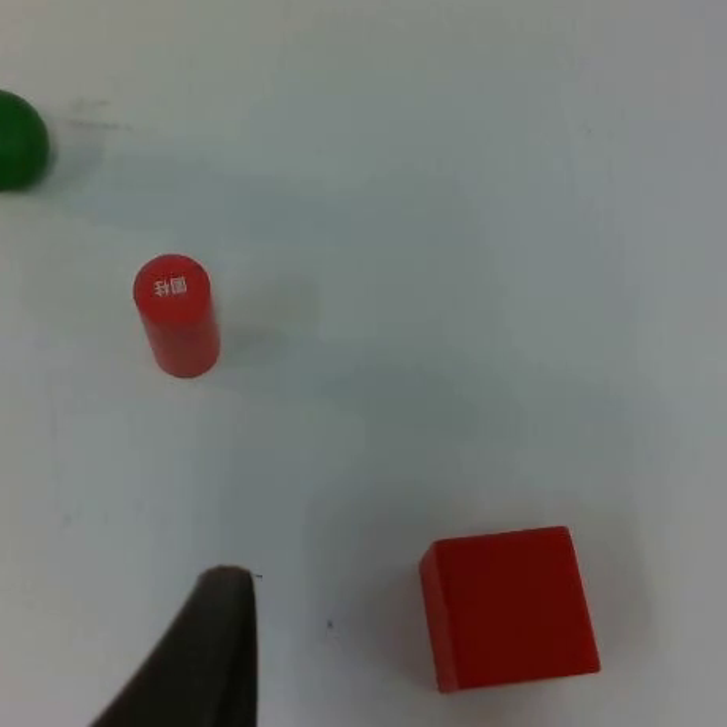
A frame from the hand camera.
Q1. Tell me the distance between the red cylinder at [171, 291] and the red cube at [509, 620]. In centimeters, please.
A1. 16.8

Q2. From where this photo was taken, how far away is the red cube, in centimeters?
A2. 32.5

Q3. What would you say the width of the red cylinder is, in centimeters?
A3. 2.7

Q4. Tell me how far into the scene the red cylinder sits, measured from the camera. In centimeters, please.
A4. 36.1

